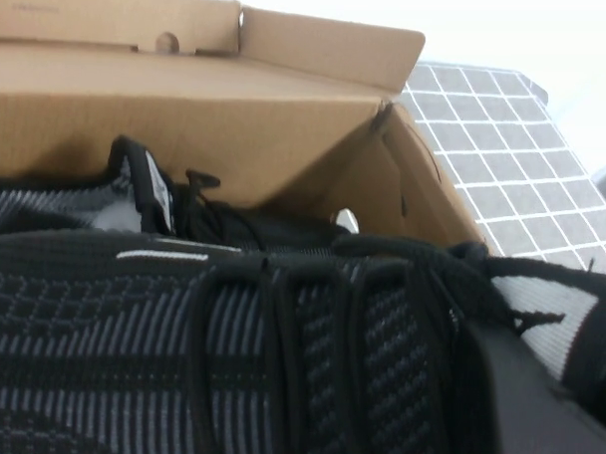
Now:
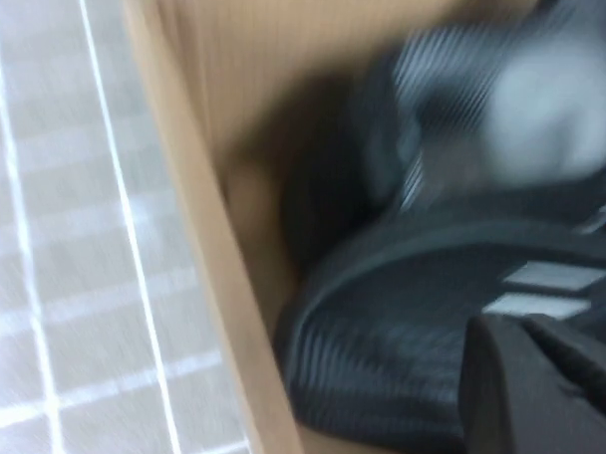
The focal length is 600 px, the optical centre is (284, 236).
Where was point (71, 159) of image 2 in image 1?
out of view
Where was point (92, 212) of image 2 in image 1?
out of view
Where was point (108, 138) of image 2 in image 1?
out of view
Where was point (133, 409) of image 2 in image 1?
out of view
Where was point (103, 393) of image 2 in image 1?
out of view
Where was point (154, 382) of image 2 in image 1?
out of view
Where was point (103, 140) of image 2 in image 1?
out of view
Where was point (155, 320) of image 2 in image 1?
out of view
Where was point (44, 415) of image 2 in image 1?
out of view
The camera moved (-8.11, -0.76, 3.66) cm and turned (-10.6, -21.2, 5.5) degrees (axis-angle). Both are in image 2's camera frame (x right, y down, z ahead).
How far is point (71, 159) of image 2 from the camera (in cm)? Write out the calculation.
In image 1: out of view, so can't triangulate
Estimated depth: about 32.4 cm
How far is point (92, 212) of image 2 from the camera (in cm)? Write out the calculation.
In image 1: out of view, so can't triangulate
Estimated depth: about 31.4 cm
